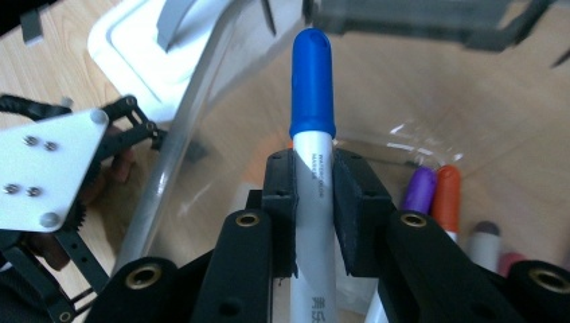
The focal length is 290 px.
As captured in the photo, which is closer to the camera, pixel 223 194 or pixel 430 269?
pixel 430 269

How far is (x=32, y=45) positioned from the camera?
33.2cm

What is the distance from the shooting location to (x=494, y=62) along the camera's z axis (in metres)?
0.243

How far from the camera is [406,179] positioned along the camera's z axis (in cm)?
22.2

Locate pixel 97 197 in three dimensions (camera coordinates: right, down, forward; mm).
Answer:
(-164, 31, 254)

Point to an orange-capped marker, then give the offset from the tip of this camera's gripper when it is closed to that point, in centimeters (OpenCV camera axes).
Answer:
[446, 195], offset (10.0, 1.7, 8.3)

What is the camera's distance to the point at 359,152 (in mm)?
234

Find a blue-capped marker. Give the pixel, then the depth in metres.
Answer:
[312, 86], 0.119 metres

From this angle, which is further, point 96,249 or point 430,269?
point 96,249

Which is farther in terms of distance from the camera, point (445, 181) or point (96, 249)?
point (96, 249)

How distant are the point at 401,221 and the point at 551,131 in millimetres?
228

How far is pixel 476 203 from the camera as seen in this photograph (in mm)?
209

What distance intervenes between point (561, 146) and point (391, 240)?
231mm

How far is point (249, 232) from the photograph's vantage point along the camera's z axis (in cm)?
7.0

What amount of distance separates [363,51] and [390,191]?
130 mm

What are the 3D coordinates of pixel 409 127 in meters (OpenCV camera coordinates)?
(0.101, -0.027, 0.235)

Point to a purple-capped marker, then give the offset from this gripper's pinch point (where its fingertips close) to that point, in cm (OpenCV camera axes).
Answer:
(421, 189), offset (8.4, 1.2, 8.5)

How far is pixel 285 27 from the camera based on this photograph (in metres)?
0.151

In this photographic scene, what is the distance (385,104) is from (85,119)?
0.210 metres

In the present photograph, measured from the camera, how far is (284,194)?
3.22 inches
